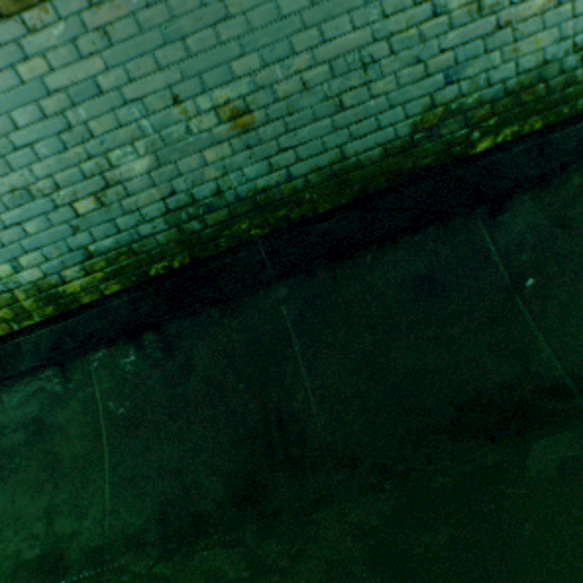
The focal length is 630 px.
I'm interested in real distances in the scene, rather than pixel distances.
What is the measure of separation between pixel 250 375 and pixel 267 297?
0.49 m

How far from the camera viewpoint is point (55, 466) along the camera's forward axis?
3.67 meters

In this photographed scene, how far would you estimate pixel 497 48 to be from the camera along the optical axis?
3348 mm

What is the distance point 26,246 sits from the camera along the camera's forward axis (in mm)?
3610

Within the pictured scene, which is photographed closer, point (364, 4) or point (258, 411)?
point (364, 4)

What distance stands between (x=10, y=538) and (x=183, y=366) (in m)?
1.35

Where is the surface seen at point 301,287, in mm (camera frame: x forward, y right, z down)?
(3767, 57, -12)

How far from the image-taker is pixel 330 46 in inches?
126

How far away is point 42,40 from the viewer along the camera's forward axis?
2969mm

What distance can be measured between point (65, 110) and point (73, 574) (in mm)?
2360

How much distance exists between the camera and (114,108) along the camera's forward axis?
322 cm

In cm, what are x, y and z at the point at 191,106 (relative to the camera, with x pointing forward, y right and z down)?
(328, -52, -94)

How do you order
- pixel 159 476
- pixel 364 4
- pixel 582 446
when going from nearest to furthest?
pixel 582 446 < pixel 364 4 < pixel 159 476

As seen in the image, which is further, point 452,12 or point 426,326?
point 426,326

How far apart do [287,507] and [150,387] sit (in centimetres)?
119

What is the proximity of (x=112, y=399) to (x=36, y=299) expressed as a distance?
2.54 feet

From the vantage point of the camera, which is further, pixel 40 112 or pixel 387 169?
pixel 387 169

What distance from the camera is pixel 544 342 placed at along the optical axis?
10.6ft

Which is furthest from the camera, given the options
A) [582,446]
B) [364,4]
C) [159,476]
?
[159,476]

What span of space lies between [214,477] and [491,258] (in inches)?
77.6

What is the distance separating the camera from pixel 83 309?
388 centimetres

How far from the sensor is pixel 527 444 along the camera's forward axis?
3.02 m

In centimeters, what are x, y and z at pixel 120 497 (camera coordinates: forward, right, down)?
(342, -95, 115)
